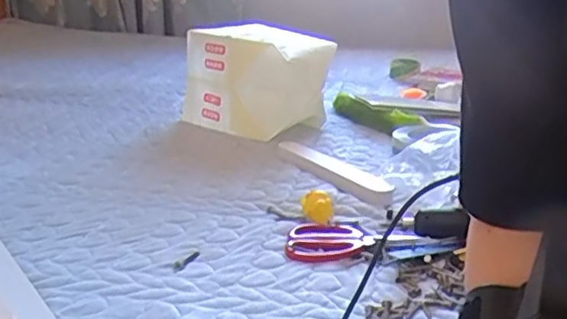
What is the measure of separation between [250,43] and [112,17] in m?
1.280

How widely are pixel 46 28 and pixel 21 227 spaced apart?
1.672 metres

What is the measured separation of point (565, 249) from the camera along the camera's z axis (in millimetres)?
288

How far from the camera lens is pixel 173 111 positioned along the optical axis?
1.280m

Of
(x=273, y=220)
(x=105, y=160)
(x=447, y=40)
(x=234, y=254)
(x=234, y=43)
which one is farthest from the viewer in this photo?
(x=447, y=40)

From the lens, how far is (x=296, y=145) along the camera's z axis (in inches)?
40.51

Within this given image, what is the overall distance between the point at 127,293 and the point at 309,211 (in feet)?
0.858

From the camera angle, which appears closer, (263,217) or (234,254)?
(234,254)

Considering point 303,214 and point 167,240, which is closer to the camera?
point 167,240

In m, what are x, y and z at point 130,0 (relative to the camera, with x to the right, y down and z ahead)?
(-0.547, -0.568, 2.170)

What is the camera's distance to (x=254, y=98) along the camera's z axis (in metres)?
1.062

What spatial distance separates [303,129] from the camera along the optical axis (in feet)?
3.568

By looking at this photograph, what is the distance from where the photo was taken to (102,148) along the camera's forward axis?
100.6 centimetres

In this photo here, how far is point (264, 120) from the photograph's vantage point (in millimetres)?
1065

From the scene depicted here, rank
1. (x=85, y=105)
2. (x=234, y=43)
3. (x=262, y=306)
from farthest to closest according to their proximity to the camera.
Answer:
(x=85, y=105), (x=234, y=43), (x=262, y=306)

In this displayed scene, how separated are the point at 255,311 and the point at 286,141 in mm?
510

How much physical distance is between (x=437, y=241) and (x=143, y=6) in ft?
5.762

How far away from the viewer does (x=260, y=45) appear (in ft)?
3.473

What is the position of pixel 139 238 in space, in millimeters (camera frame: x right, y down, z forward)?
(-162, 89, 684)

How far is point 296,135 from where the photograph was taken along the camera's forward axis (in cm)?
106.7

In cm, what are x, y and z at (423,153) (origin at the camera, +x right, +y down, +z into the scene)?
(19.1, -0.9, 82.9)

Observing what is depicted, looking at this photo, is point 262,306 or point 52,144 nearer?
point 262,306

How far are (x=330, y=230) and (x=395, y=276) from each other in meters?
0.112
